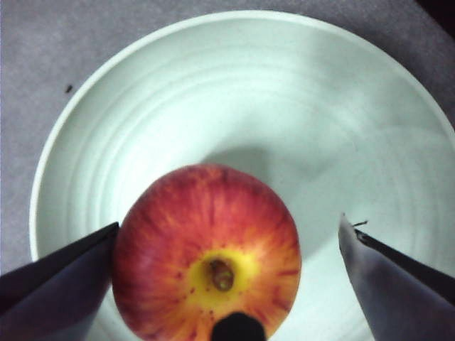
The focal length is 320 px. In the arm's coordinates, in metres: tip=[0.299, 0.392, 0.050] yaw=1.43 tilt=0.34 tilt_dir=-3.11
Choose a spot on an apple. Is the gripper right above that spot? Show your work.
Apple: at (207, 248)
Spot straight below the gripper: (232, 231)
Error right in the image: about -0.007 m
Error up in the image: about 0.003 m
Image right, in the arm's axes = (cos(yaw), sin(yaw)) = (cos(1.43), sin(1.43)) = (0.140, 0.990)
Image up, in the arm's axes = (-sin(yaw), cos(yaw)) = (-0.990, 0.140)
Move = error right * image right + error up * image up = -0.007 * (0.140, 0.990) + 0.003 * (-0.990, 0.140) = (-0.004, -0.007) m
New position = tip + move = (0.299, 0.392) + (-0.004, -0.007) = (0.295, 0.385) m
Distance to move = sqrt((-0.004)^2 + (-0.007)^2) = 0.008 m
Lined up (within 0.02 m)? 0.008 < 0.02, so yes
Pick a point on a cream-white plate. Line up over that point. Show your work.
Cream-white plate: at (283, 97)
Spot straight below the gripper: (232, 231)
Error right in the image: about 0.023 m
Error up in the image: about 0.062 m
Image right, in the arm's axes = (cos(yaw), sin(yaw)) = (cos(1.43), sin(1.43)) = (0.140, 0.990)
Image up, in the arm's axes = (-sin(yaw), cos(yaw)) = (-0.990, 0.140)
Move = error right * image right + error up * image up = 0.023 * (0.140, 0.990) + 0.062 * (-0.990, 0.140) = (-0.058, 0.031) m
New position = tip + move = (0.299, 0.392) + (-0.058, 0.031) = (0.241, 0.423) m
Distance to move = sqrt((-0.058)^2 + 0.031^2) = 0.066 m
Already lined up (within 0.02 m)? 0.066 >= 0.02, so no
